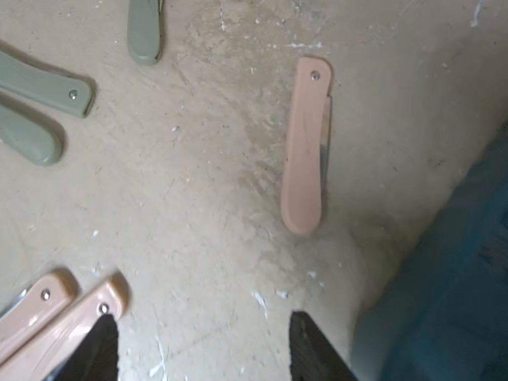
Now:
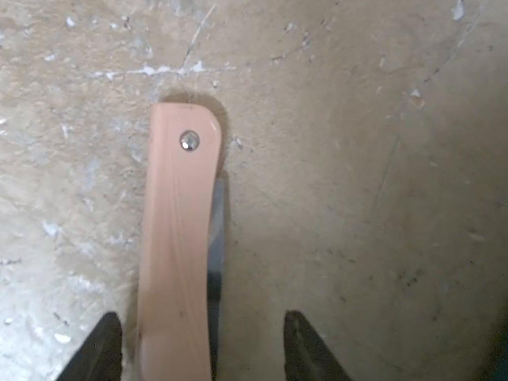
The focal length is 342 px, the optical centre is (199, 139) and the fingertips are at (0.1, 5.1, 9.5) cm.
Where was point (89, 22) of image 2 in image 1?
[266, 21]
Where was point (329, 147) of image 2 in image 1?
[391, 89]
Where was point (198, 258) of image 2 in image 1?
[316, 130]
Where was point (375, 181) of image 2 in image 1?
[417, 109]
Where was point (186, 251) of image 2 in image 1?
[310, 126]
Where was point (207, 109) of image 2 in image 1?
[324, 61]
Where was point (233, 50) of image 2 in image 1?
[338, 37]
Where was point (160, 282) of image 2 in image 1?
[297, 139]
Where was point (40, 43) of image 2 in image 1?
[242, 30]
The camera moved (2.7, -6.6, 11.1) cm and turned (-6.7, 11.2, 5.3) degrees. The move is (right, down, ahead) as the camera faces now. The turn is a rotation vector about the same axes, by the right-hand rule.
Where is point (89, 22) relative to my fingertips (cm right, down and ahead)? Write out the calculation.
Same point in image 1: (266, 21)
Lens distortion: small
Corrected for the turn = (266, 21) rotated by (6.7, -11.2, -5.3) degrees = (187, -26)
Shift in x = 187 − 89 = 98 px
Pixels from centre = 187 − 199 = -12 px
Depth = (focal length × move right − pixels from centre × move ahead) ÷ shift = (342 × 2.7 − (-12) × 11.1) ÷ 98 = (923.4 − (-133.2)) ÷ 98 = 1056.6 ÷ 98 = 10.8 cm
Right of the camera ≈ -3.5 cm
Down from the camera ≈ -3.4 cm
From the fingertips = (right, down, depth) − fingertips = (-3.5, -3.4, 10.8) − (0.1, 5.1, 9.5) = (-3.6, -8.5, 1.3) cm
Between the fingers? no
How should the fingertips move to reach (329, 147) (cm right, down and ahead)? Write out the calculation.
Same point in image 1: (391, 89)
Lens distortion: small
Corrected for the turn = (391, 89) rotated by (6.7, -11.2, -5.3) degrees = (308, 39)
Shift in y = 39 − 147 = -108 px
Pixels from centre = 39 − 139 = -100 px
Depth = (focal length × move down − pixels from centre × move ahead) ÷ shift = (342 × (-6.6) − (-100) × 11.1) ÷ (-108) = (-2257.2 − (-1110)) ÷ (-108) = -1147.2 ÷ (-108) = 10.6 cm
Right of the camera = (x − centre x) × depth ÷ focal length = (329 − 199) × 10.6 ÷ 342 = 4.0 cm
Down from the camera = (y − centre y) × depth ÷ focal length = (147 − 139) × 10.6 ÷ 342 = 0.2 cm
From the fingertips = (right, down, depth) − fingertips = (4.0, 0.2, 10.6) − (0.1, 5.1, 9.5) = (3.9, -4.9, 1.1) cm
Between the fingers? no
